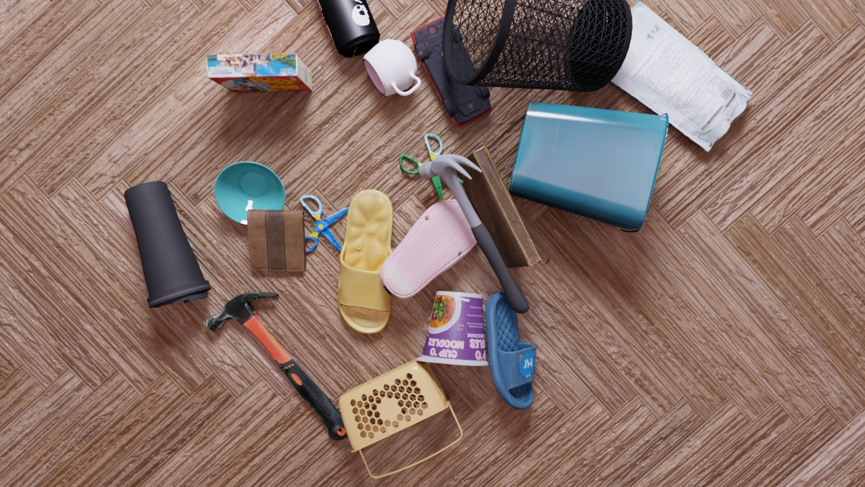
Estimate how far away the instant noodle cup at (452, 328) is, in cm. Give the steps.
Opposite edges: (452, 291), (452, 364)
Physical span ≈ 12.9 cm
Span in pixels = 364 - 291 = 73 px
Focal length ≈ 620 px
Distance = focal length * physical span / span in pixels = 620 * 12.9 / 73 = 109.6 cm
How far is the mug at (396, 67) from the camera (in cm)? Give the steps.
Opposite edges: (364, 65), (417, 65)
Physical span ≈ 9.1 cm
Span in pixels = 417 - 364 = 53 px
Distance = focal length * physical span / span in pixels = 620 * 9.1 / 53 = 106.5 cm
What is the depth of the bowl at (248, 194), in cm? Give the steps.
Opposite edges: (213, 192), (285, 192)
Physical span ≈ 12.7 cm
Span in pixels = 285 - 213 = 72 px
Distance = focal length * physical span / span in pixels = 620 * 12.7 / 72 = 109.4 cm
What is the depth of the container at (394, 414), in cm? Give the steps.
Opposite edges: (350, 447), (449, 400)
Physical span ≈ 19.4 cm
Span in pixels = sqrt((449 - 350)^2 + (447 - 400)^2) = 110 px
Distance = focal length * physical span / span in pixels = 620 * 19.4 / 110 = 109.3 cm
